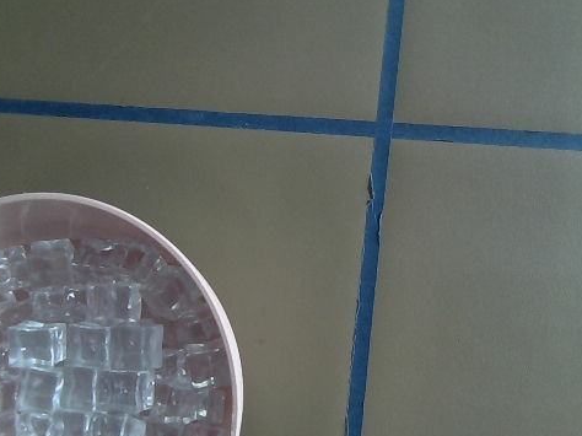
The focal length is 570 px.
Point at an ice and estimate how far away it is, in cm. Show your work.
Location: (38, 344)
Edge pixels: (9, 343), (65, 343)
Size in the image = 65 − 9 = 56 px
Real size ≈ 3.2 cm
Depth = focal length × real size / size in the image = 570 × 3.2 / 56 = 32.6 cm
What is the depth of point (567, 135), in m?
0.345
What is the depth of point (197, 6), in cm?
37.6
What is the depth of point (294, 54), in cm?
36.7
